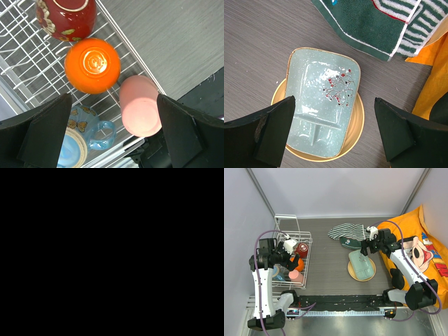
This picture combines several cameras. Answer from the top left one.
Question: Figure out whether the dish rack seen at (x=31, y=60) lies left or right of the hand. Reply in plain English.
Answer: Left, that's it.

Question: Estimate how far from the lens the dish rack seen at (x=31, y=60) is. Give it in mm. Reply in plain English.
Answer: Depth: 349 millimeters.

